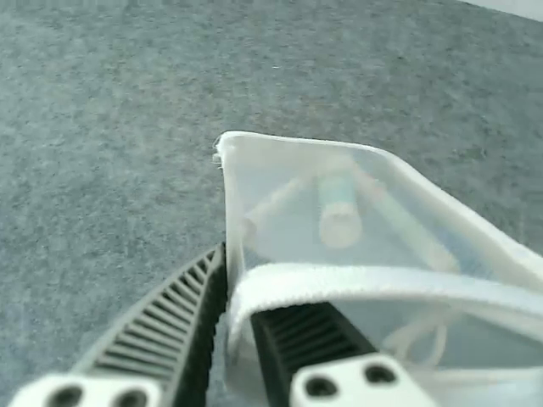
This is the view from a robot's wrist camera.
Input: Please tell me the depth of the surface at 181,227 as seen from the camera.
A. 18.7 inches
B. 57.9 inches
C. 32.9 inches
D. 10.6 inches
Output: D. 10.6 inches
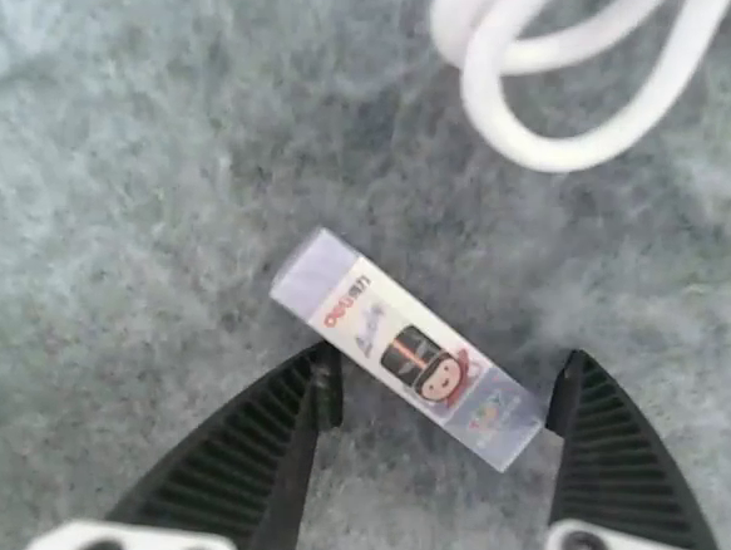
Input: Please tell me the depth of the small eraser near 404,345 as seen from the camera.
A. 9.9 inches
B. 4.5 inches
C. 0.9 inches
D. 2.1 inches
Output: B. 4.5 inches
